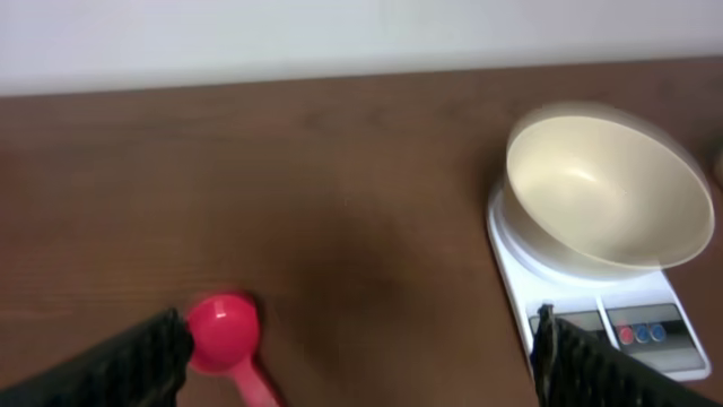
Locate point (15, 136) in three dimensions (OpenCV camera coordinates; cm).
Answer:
(-46.9, -9.1, 48.8)

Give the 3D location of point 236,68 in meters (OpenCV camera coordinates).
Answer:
(-0.187, -0.199, 0.536)

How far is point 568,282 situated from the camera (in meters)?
0.335

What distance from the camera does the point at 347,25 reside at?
502 mm

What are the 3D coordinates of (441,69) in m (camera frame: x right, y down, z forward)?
(0.119, -0.209, 0.568)

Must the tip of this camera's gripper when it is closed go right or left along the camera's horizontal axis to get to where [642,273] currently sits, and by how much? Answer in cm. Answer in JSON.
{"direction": "right", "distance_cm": 21.1}

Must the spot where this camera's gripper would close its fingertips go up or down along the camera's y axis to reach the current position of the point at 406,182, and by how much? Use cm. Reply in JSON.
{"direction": "up", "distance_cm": 5.9}

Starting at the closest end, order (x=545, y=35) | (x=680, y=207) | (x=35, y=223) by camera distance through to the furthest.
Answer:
(x=680, y=207)
(x=35, y=223)
(x=545, y=35)

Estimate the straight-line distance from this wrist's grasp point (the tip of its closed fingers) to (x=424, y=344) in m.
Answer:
0.261

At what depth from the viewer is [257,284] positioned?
365 millimetres

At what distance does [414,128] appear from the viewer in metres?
0.492

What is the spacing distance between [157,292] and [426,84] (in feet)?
1.440

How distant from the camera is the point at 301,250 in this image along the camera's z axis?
1.269ft

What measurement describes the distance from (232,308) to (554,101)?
50.1 cm

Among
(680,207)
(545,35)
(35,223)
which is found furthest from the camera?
(545,35)

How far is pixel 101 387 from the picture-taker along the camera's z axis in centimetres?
6.5

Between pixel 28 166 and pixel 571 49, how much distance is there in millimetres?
786

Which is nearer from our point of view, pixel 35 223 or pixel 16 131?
pixel 35 223

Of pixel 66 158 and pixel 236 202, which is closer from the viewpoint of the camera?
pixel 236 202

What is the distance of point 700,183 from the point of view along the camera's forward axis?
30.6 cm

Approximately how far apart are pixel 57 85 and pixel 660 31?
91.8 centimetres

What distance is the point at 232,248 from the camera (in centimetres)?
38.9

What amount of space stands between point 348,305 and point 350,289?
0.016 m

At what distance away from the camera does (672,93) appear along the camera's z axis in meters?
0.537

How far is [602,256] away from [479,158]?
0.178 metres

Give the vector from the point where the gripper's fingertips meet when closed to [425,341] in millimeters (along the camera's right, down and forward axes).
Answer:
(57, 92, 238)
